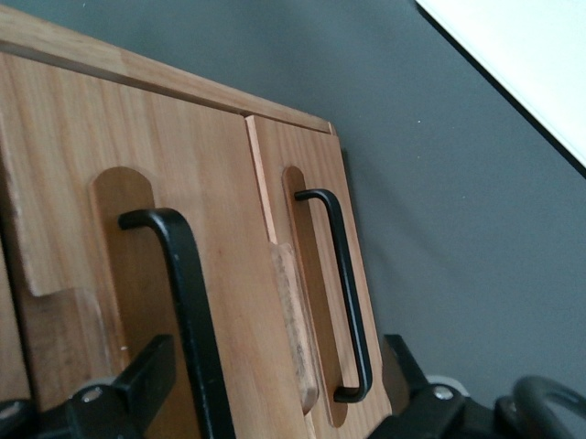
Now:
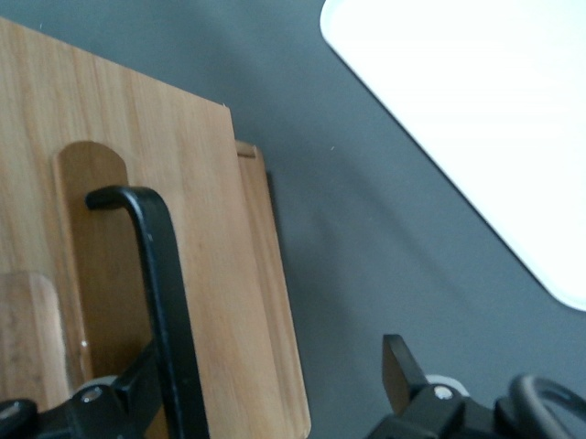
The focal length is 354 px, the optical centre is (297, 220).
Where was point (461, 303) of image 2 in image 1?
[569, 286]
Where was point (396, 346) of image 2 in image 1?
on the gripper
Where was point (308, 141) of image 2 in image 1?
[389, 113]
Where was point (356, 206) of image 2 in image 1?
[446, 182]
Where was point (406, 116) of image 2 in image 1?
[510, 82]
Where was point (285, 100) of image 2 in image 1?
[363, 68]
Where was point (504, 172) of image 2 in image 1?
out of view
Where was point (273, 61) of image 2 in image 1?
[349, 26]
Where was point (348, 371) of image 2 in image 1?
[432, 357]
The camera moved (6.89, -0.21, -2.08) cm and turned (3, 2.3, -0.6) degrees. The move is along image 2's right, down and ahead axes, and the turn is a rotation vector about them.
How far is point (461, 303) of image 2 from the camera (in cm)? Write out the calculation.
Match in image 1: (569, 286)
Lens distortion: small
Corrected for the turn = (569, 286) rotated by (-3, -2.3, 0.6) degrees = (549, 306)
Parallax in x = 549 − 461 = 88 px
Pixels from centre = 549 − 297 = 252 px
Depth = (focal length × move right − pixels from centre × move ahead) ÷ parallax = (354 × 6.89 − 252 × (-2.08)) ÷ 88 = (2439.06 − (-524.16)) ÷ 88 = 2963.22 ÷ 88 = 33.7 cm
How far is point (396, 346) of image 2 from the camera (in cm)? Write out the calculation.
Match in image 1: it moves with the camera, so can't triangulate
Depth ≈ 12.7 cm
